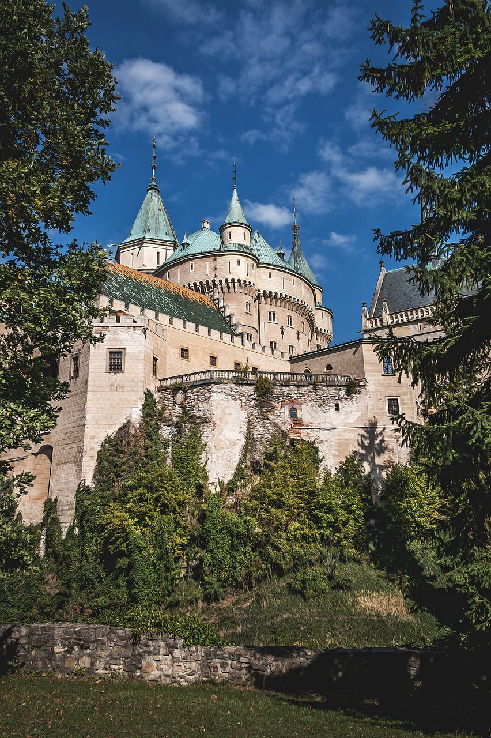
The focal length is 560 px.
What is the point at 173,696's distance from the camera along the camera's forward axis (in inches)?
488

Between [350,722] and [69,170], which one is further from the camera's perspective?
[69,170]

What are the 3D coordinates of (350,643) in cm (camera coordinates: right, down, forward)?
(321, 836, 1723)

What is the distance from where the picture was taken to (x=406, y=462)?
92.4ft

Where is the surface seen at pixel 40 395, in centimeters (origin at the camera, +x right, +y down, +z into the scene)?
(-471, 62, 1298)

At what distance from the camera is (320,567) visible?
22141 mm

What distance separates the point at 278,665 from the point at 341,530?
11.0 meters

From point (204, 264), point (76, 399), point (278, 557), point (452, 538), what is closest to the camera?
point (452, 538)

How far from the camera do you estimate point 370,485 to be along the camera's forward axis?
26.9m

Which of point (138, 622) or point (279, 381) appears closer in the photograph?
point (138, 622)

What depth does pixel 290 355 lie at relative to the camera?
44219mm

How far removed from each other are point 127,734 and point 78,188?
39.0ft

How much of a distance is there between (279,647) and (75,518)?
1463 cm

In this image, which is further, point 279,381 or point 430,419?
point 279,381

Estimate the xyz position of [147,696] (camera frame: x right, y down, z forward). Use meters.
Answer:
(-2.14, 7.17, 12.35)

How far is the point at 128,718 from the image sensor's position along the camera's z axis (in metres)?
10.8

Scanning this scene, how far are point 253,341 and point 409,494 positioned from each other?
23828mm

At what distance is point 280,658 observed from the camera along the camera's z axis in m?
13.1

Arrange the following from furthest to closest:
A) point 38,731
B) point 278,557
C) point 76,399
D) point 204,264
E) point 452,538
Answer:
point 204,264
point 76,399
point 278,557
point 452,538
point 38,731

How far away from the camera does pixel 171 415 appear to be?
28.3 metres

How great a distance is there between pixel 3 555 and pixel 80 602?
434 inches

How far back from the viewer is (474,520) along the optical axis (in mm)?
10859

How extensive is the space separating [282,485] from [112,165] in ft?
50.0
